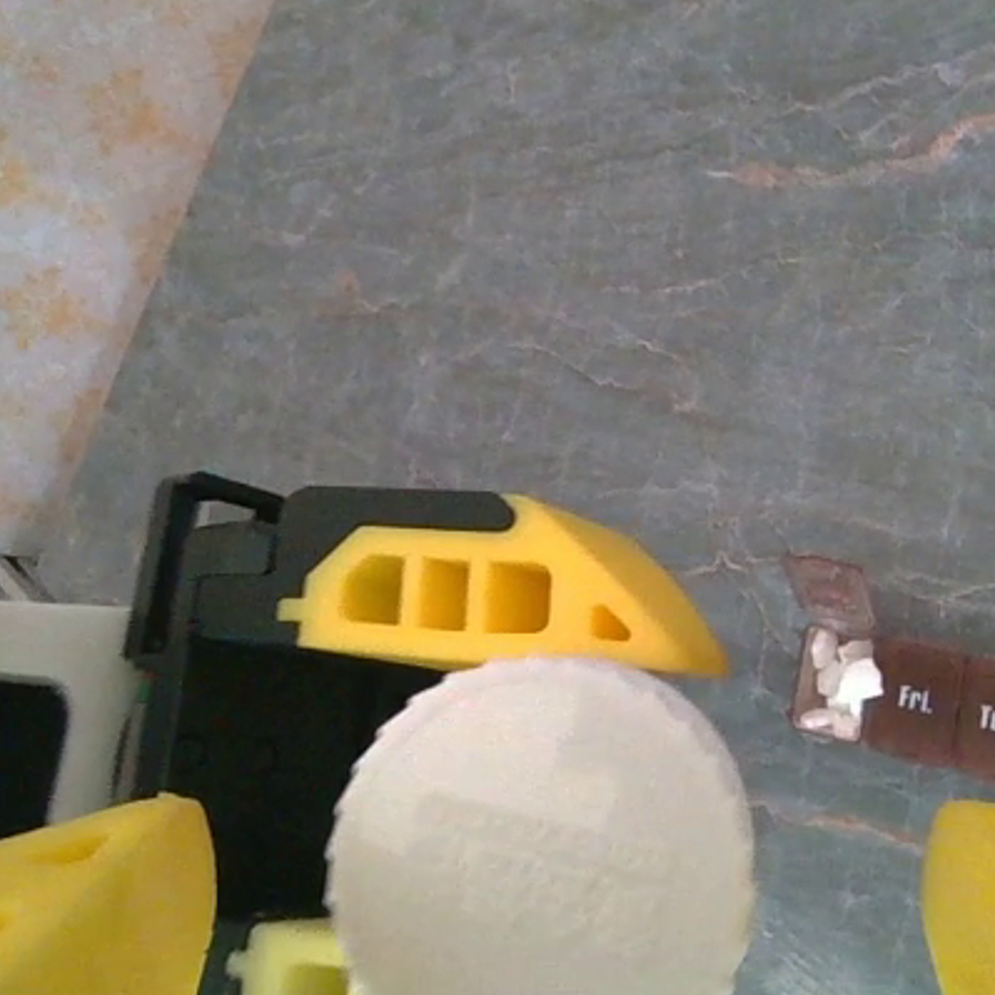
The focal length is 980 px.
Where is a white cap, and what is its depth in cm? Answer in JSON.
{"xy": [542, 851], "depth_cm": 9.3}
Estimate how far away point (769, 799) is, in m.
0.366
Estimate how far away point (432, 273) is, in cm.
50.3
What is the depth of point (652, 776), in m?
0.094
